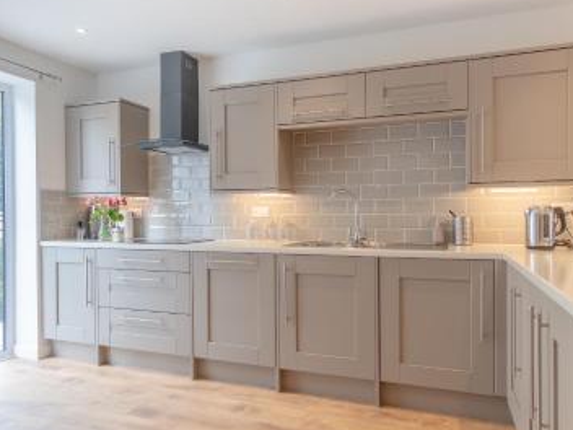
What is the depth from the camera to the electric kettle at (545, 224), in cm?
259.0
